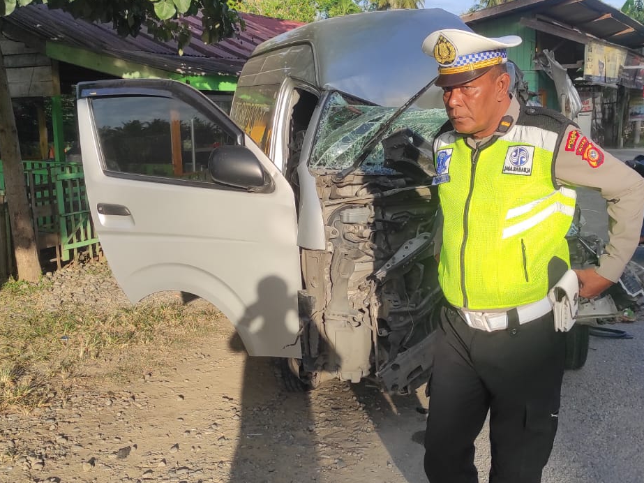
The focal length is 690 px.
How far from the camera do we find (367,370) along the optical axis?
11.6 ft

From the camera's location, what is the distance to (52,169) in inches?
300

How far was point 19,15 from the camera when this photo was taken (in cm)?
856

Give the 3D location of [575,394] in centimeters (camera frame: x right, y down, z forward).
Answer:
(155, 93, 421)

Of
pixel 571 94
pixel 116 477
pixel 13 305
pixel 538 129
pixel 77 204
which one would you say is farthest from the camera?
pixel 77 204

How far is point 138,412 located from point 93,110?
184 centimetres

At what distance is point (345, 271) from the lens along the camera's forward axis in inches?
137

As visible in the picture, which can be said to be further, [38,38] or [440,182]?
[38,38]

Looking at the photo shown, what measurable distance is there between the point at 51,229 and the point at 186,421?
435cm

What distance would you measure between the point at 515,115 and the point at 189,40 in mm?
5419

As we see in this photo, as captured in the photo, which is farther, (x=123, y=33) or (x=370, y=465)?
(x=123, y=33)

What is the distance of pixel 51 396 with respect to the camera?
14.5ft

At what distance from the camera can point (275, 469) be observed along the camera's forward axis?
11.5 ft

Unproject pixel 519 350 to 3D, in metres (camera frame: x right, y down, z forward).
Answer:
(0.66, 0.36, 2.30)

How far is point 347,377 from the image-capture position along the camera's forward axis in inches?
139

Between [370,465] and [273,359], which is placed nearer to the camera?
[370,465]

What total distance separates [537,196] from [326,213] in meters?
1.39

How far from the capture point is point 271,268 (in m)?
3.63

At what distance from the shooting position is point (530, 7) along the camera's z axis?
50.1ft

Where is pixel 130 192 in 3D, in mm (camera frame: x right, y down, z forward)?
(-1092, -276, 3934)

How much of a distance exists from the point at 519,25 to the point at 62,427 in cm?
1457

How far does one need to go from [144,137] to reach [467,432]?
8.42 feet

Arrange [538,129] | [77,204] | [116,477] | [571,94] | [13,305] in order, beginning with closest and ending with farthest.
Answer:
[538,129] → [116,477] → [571,94] → [13,305] → [77,204]
